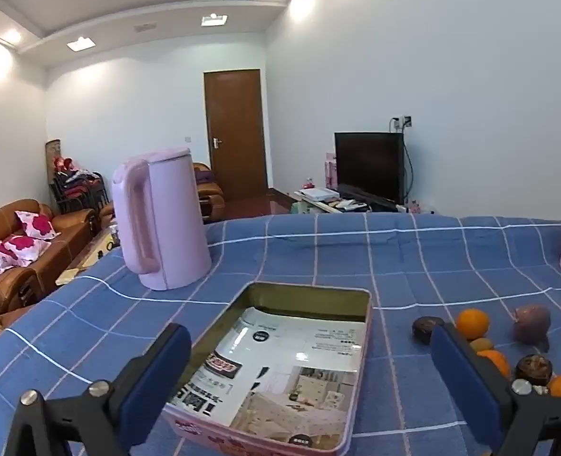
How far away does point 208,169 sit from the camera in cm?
371.3

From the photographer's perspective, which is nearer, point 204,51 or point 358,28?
point 358,28

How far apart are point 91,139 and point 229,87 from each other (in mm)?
2214

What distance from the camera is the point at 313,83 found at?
2729 mm

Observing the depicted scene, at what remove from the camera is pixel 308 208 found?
7.856 ft

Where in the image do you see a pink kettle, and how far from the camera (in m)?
(161, 218), 0.415 m

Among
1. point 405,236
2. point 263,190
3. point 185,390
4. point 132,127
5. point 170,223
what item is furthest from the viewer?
point 263,190

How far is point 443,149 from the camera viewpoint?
4.585 ft

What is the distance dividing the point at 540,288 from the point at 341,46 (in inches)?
96.41

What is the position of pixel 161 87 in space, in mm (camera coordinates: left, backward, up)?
(1785, -3671, 2057)

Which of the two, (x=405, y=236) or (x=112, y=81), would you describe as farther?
(x=112, y=81)

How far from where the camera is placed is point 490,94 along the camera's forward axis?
1012 millimetres

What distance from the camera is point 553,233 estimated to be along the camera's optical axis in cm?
38.2

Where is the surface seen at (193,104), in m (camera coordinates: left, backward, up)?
(1.310, -3.905, 1.824)

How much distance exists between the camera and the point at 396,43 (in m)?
1.518

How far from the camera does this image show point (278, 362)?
0.272 metres

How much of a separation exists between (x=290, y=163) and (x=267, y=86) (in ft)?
4.806

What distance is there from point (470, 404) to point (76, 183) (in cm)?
420.5

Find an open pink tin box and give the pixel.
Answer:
(356,374)
